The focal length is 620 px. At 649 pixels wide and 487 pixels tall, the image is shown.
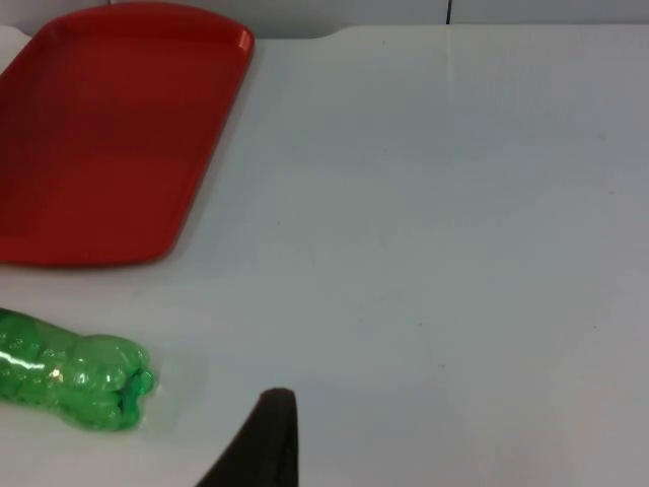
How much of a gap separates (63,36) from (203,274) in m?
0.41

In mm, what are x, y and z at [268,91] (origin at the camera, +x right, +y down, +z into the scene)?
(-58, -179, 653)

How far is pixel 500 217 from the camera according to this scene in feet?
1.72

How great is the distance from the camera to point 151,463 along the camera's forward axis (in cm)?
40.0

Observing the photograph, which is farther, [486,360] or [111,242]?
[111,242]

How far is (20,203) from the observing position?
0.56 metres

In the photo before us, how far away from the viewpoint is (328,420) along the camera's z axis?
0.41 metres

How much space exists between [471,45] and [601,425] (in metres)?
0.45

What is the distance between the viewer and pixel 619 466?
15.19 inches

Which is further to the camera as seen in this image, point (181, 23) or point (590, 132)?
point (181, 23)

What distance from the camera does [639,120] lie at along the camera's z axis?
0.60 m

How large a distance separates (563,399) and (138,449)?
28.2 centimetres

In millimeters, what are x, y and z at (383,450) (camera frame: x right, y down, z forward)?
(39, 122, 398)

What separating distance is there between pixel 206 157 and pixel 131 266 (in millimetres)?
132

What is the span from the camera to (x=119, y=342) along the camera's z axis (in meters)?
0.41

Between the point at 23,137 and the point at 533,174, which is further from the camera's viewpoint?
the point at 23,137

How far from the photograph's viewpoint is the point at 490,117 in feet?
2.00

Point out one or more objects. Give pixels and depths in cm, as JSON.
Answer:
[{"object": "tray", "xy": [101, 133], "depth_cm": 61.4}]
